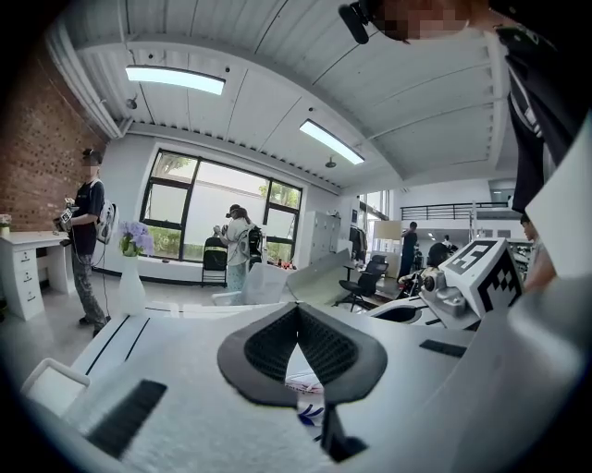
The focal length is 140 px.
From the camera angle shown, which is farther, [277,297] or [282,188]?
[282,188]

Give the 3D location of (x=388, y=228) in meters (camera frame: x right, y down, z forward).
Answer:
(3.033, -0.180, 4.119)

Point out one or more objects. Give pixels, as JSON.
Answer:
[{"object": "wrapper", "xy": [304, 381]}]

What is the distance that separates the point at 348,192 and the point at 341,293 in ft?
9.231

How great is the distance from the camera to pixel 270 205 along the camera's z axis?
10.986 feet

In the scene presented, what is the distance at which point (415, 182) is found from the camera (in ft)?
7.688

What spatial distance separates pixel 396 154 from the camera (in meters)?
2.032

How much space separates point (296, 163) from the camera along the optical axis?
3051 millimetres

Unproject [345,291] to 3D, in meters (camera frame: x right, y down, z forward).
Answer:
(1.041, 1.203, 2.718)

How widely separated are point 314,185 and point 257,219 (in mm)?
1812

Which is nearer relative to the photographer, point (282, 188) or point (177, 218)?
point (177, 218)

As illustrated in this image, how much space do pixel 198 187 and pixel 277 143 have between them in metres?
1.820

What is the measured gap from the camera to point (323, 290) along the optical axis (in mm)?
2599

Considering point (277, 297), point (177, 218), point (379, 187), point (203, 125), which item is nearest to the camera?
point (277, 297)

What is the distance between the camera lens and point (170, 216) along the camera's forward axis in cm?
219.2

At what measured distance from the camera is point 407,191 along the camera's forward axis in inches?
182.56

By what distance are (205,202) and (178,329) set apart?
2871 millimetres

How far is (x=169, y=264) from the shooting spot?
200.2 cm
